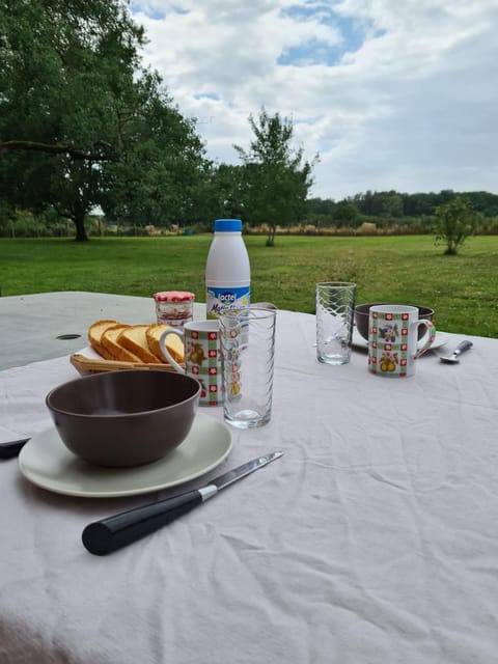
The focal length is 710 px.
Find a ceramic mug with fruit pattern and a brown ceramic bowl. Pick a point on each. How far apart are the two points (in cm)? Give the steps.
Ceramic mug with fruit pattern: at (199, 357), depth ≈ 89.8 cm
Brown ceramic bowl: at (125, 415), depth ≈ 65.2 cm
Gap across the image ≈ 6.8 cm
Depth gap = 89.8 − 65.2 = 24.6 cm
Straight-line distance = √(gap across the image² + depth gap²) = √(6.8² + 24.6²) = 25.5 cm
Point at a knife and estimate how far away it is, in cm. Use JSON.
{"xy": [160, 510], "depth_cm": 61.3}
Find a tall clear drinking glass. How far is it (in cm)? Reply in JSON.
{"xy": [247, 365], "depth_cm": 82.7}
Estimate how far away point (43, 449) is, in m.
0.71
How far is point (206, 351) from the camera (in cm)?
89.4
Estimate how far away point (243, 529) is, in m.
0.61
